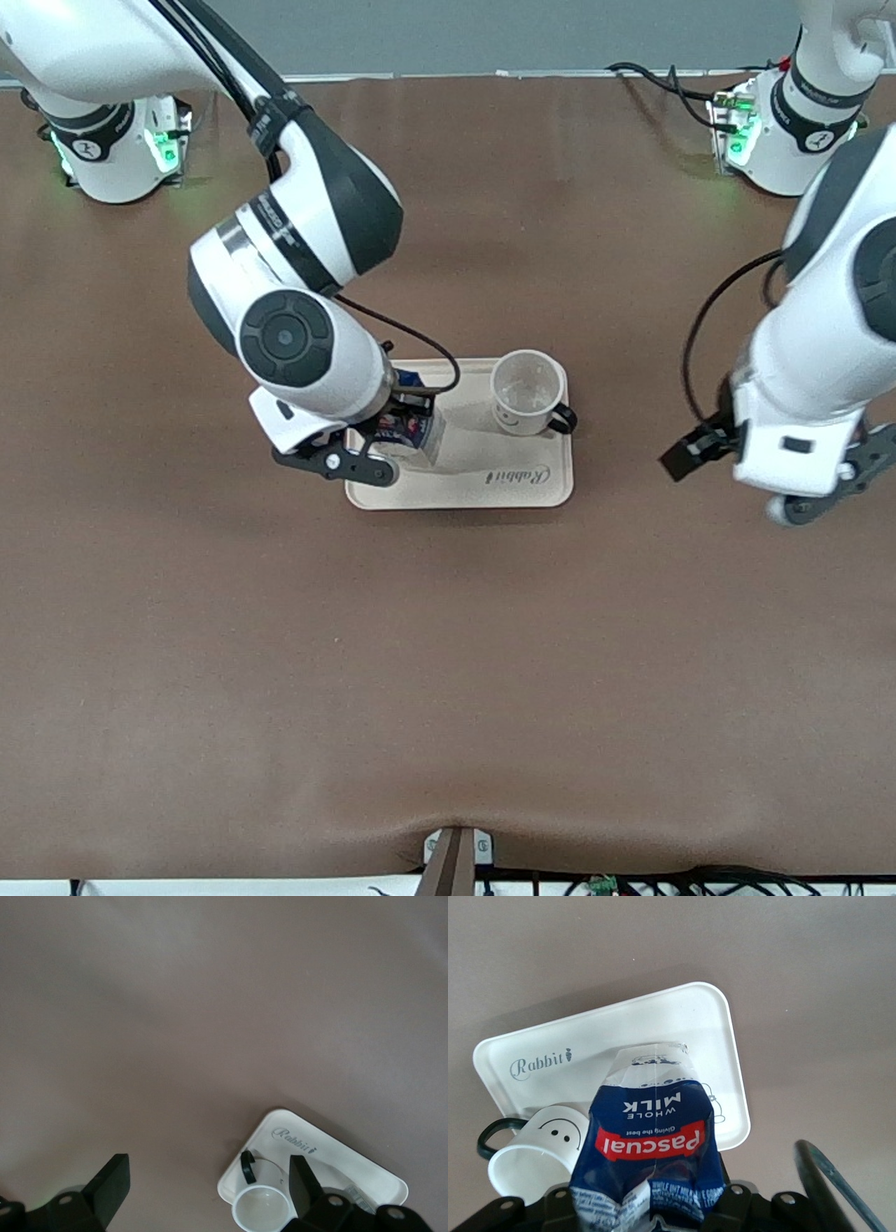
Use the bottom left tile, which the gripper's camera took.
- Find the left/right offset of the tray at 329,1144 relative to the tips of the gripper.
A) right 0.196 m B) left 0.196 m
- A
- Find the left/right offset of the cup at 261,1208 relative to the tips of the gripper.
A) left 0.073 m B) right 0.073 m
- B
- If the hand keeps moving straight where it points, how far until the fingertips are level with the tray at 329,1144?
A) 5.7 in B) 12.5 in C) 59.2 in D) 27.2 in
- B
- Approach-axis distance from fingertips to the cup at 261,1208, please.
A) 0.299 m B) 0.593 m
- A
